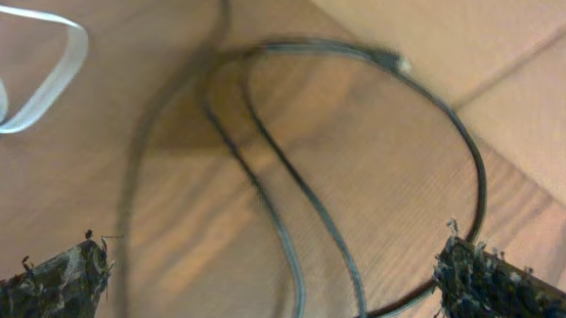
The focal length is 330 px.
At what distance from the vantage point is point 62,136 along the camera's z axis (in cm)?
26.2

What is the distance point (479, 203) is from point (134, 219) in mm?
275

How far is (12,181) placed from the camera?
0.816 ft

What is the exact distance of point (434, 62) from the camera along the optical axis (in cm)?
27.7

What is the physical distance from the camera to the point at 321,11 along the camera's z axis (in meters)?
0.32

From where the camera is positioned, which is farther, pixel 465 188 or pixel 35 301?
pixel 465 188

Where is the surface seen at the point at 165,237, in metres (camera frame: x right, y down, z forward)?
(-0.089, 0.060, 0.248)

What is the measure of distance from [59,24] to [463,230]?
391mm

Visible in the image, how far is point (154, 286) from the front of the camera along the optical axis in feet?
0.78

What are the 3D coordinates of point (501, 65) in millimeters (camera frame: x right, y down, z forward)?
(151, -65, 237)

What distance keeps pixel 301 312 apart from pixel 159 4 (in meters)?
0.29

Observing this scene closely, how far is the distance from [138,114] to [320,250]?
0.18 meters

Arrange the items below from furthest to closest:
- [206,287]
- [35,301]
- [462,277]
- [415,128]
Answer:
[415,128] > [206,287] > [462,277] > [35,301]

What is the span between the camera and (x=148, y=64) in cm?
28.6

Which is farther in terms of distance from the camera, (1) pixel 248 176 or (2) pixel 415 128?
(2) pixel 415 128

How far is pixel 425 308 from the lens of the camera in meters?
0.25

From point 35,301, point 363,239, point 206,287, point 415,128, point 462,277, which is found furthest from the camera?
point 415,128

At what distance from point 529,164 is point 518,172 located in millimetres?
10

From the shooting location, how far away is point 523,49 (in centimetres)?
21.8

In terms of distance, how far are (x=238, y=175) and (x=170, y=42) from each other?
0.456 ft

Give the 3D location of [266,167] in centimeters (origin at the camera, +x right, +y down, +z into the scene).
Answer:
(-1.4, 0.7, 27.0)

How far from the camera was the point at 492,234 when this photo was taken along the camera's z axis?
27.1 cm

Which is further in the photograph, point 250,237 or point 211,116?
point 211,116
